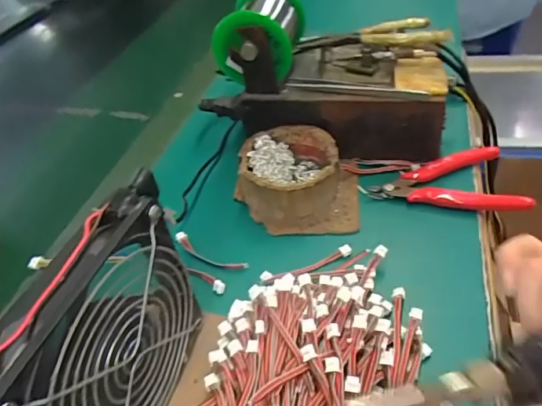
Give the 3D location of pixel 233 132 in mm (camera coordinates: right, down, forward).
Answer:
(-36, -70, 439)

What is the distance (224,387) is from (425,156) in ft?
0.846

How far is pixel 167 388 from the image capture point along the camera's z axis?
10.56 inches

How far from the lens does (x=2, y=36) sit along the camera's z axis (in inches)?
42.72

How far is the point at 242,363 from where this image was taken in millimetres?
279

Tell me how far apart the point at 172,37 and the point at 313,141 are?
78.0cm

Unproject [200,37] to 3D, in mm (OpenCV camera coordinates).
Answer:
(-162, -382, 1017)

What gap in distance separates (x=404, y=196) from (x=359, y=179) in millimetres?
45

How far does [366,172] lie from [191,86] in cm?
27.5

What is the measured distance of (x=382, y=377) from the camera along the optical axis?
0.871 ft

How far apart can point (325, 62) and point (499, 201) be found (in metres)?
0.193

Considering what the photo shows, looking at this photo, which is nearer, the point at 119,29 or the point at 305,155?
the point at 305,155

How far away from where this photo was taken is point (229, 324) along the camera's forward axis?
29.7 centimetres

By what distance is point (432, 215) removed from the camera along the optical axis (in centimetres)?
37.3

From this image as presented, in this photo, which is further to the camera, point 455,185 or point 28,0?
point 28,0

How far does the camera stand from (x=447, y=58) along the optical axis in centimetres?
39.2

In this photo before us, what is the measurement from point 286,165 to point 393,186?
0.316 feet

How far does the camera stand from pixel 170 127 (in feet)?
1.689

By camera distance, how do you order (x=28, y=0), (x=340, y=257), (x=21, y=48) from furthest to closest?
(x=21, y=48) > (x=28, y=0) > (x=340, y=257)

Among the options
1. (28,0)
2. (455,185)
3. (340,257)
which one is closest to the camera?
(340,257)

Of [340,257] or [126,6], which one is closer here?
[340,257]

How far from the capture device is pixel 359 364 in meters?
0.268

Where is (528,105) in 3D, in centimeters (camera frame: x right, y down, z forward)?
(67.0, -25.5, 114.6)
